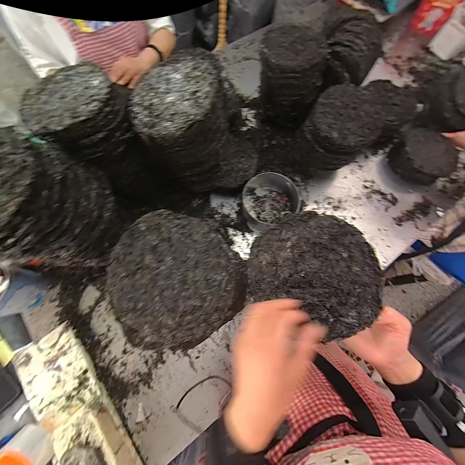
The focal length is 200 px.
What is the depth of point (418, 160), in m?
0.691
